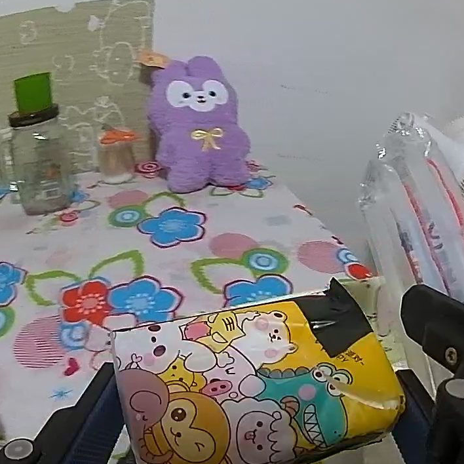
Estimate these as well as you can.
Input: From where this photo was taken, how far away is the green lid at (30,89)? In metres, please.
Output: I'd estimate 0.42 metres.
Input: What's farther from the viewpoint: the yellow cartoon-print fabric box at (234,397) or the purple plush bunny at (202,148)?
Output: Farther: the purple plush bunny
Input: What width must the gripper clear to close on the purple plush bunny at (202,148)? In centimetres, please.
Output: The purple plush bunny at (202,148): about 12 centimetres.
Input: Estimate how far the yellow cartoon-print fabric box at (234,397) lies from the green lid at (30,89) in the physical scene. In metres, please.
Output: My estimate is 0.50 metres.
